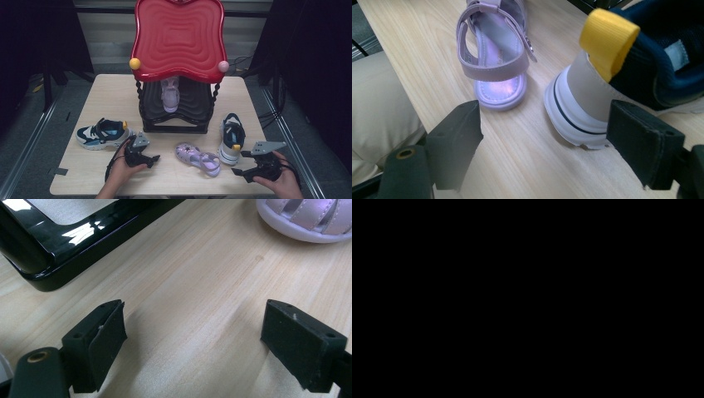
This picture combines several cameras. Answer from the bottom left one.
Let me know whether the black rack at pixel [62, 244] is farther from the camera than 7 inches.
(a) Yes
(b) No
b
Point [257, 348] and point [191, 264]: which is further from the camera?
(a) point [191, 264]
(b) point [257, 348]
a
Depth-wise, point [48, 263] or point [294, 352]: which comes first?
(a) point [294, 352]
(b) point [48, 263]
a
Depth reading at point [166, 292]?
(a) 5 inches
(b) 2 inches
a
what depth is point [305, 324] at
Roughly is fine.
3 inches.
